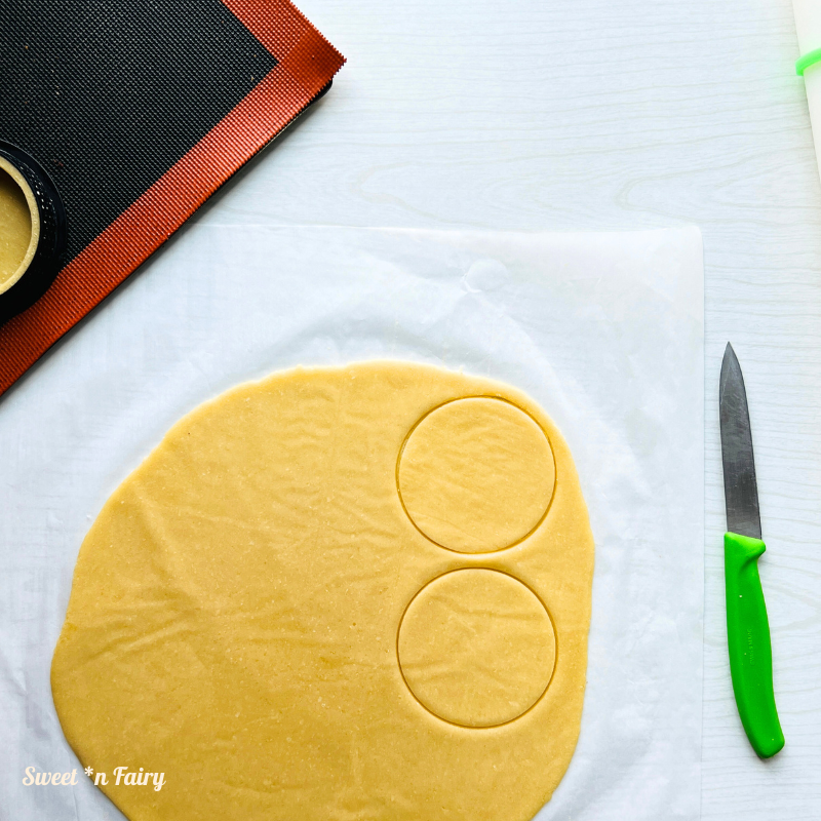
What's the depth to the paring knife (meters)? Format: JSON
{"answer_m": 0.429}
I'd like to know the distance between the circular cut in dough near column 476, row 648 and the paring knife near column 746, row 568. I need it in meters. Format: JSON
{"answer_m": 0.141}
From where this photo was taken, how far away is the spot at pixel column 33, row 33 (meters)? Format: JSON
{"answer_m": 0.436}
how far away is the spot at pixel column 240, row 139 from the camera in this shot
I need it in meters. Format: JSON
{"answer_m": 0.438}
